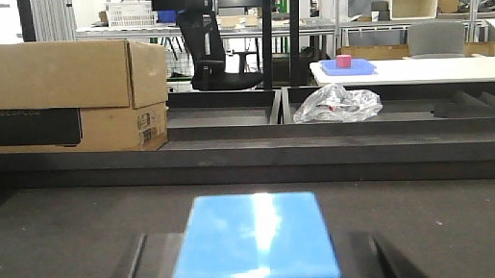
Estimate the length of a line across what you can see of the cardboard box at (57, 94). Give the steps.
Real size ≈ 21.6 cm
Edge pixels: (57, 42), (57, 151)
Size in pixels = 151 - 42 = 109 px
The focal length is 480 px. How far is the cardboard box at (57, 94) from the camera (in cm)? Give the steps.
Depth = focal length * real size / size in pixels = 480 * 21.6 / 109 = 95.1 cm
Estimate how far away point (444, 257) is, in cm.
68.8
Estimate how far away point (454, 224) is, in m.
0.77
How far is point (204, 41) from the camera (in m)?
3.32
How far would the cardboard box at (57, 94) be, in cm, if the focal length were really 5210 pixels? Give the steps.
Depth = focal length * real size / size in pixels = 5210 * 21.6 / 109 = 1032.4 cm
